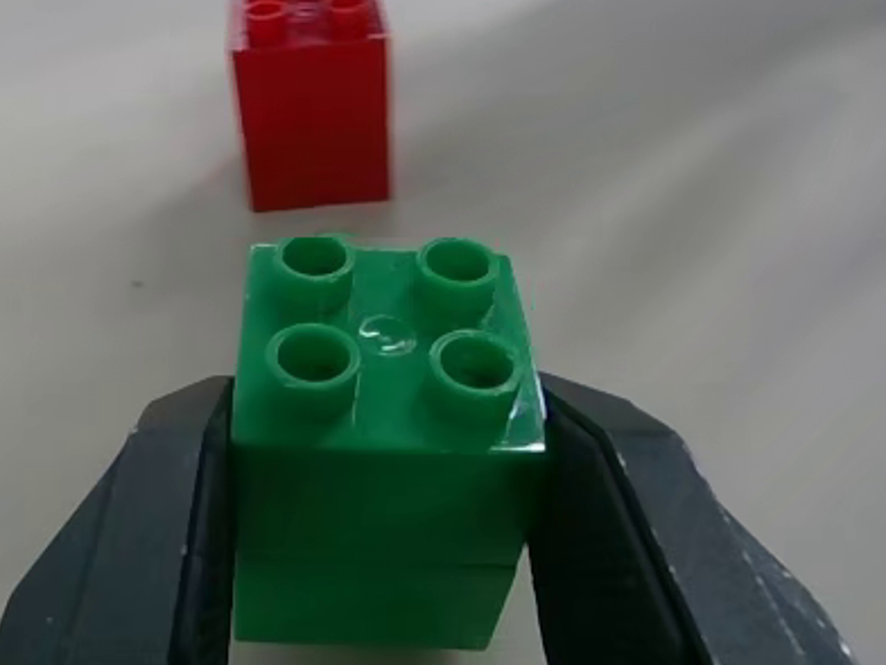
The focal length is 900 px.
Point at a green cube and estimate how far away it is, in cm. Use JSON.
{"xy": [387, 392], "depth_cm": 9.0}
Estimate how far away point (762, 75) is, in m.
0.223
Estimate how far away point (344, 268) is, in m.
0.096
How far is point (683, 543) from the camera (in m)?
0.066
